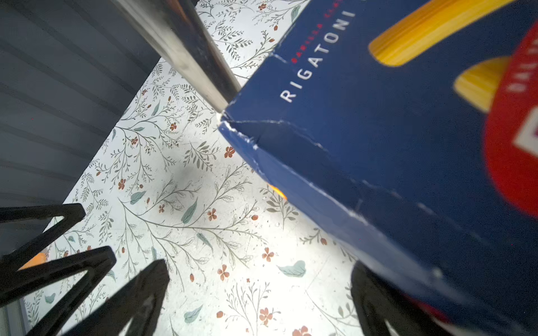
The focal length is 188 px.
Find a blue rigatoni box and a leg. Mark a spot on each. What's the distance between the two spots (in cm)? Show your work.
Blue rigatoni box: pixel (379, 146), depth ≈ 6.4 cm
Leg: pixel (180, 43), depth ≈ 9.3 cm
Difference across the image ≈ 9.4 cm
Depth difference = 9.3 - 6.4 = 2.9 cm
Straight-line distance = √(difference across the image² + depth difference²) = √(9.4² + 2.9²) = 9.8 cm
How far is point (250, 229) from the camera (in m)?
0.209
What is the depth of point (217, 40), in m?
0.347
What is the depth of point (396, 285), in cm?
6.7
